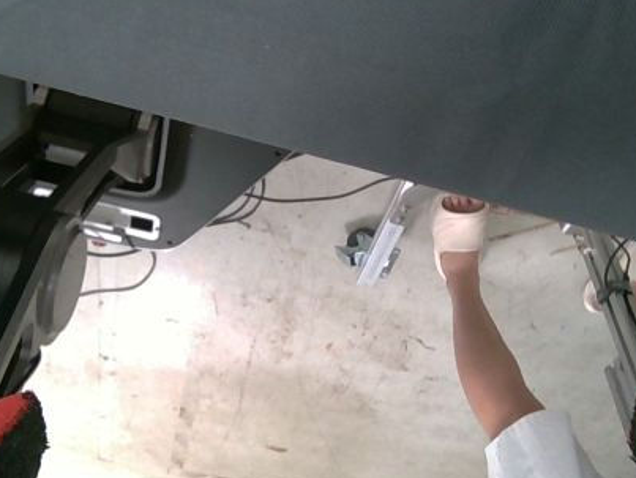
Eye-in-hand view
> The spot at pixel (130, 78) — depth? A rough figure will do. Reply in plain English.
Roughly 22 centimetres from the viewpoint.
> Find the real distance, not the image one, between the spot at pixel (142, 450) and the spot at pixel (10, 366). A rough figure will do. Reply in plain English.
I'd say 171 centimetres.
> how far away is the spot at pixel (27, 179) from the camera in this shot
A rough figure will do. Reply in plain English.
Somewhere near 81 centimetres.
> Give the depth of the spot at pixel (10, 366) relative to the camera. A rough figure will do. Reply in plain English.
45 centimetres, roughly.
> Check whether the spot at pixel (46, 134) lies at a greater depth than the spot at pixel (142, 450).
No.
